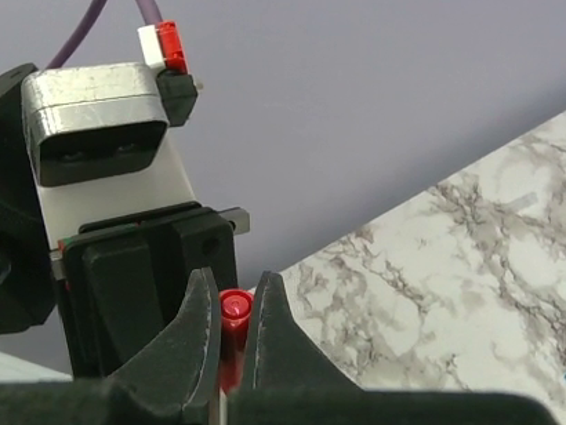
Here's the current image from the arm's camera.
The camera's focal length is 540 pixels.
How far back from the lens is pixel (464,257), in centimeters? About 62.2 centimeters from the camera.
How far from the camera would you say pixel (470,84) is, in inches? Approximately 28.4 inches.
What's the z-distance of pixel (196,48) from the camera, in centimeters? About 60.2 centimeters from the camera.
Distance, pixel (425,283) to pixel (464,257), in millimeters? Just about 54 millimeters.
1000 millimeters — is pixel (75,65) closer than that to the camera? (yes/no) Yes.
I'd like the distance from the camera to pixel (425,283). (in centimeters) That's 61.7 centimeters.
